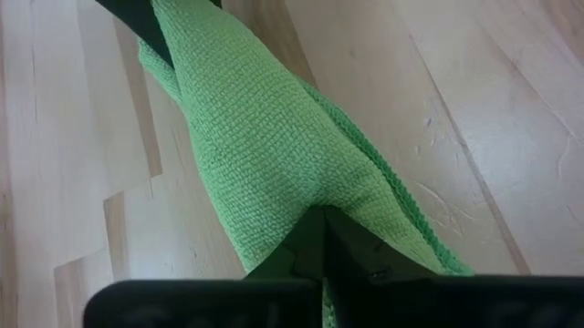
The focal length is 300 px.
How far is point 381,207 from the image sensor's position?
10.2 centimetres

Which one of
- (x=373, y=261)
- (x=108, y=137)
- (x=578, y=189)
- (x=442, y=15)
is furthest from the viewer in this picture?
(x=108, y=137)

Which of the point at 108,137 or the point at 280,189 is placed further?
the point at 108,137

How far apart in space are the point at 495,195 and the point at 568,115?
3.6 cm

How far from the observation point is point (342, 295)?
0.08 meters

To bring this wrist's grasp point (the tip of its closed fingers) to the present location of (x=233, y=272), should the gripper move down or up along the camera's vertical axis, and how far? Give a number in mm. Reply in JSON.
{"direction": "down", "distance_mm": 29}

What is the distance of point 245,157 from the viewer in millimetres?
107

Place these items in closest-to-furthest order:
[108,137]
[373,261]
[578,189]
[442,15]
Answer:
[373,261], [578,189], [442,15], [108,137]

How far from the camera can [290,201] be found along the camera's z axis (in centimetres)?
10.5

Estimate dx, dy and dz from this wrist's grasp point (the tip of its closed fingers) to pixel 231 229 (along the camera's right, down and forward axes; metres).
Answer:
(-0.033, 0.005, 0.001)

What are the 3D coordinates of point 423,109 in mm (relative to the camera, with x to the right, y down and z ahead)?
(52, -22, 114)

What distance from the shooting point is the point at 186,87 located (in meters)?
0.11

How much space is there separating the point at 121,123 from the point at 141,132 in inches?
0.65

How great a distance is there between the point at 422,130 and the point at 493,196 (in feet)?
0.11

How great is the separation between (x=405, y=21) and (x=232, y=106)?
8.1cm

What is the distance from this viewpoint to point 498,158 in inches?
4.08

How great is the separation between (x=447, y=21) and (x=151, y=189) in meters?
0.15

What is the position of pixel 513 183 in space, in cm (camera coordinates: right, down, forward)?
(7.7, 0.6, 10.1)

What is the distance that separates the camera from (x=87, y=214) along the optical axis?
162 mm

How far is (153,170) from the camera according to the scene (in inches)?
5.97

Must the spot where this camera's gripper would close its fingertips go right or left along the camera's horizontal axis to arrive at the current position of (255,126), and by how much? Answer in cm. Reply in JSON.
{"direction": "left", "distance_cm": 2.4}

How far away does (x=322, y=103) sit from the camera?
0.397 feet

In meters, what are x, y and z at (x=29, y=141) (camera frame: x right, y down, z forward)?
(-0.167, -0.015, 0.187)

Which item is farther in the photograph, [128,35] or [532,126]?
[128,35]

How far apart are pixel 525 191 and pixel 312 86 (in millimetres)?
88

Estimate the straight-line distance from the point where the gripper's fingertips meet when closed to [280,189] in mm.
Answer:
18

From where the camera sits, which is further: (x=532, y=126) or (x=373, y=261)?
(x=532, y=126)
